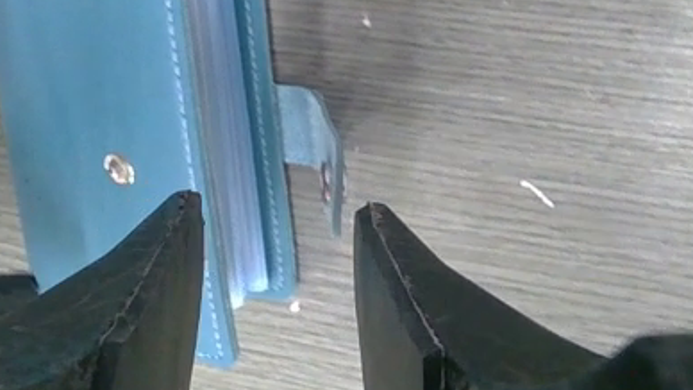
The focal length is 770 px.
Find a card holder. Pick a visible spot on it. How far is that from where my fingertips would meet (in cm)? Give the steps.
Where the fingertips would meet: pixel (276, 217), depth ≈ 14.9 cm
Card holder: pixel (147, 110), depth ≈ 18.0 cm
Ahead = object depth - fingertip depth = 18.0 - 14.9 = 3.1 cm
Right of the fingertips ≈ -3.1 cm
Down from the fingertips ≈ -2.1 cm
Distance = √(ahead² + right² + down²) = √(3.1² + (-3.1)² + (-2.1)²) = 4.9 cm
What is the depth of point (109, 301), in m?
0.093
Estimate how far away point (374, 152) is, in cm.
20.6
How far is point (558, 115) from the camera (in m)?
0.190
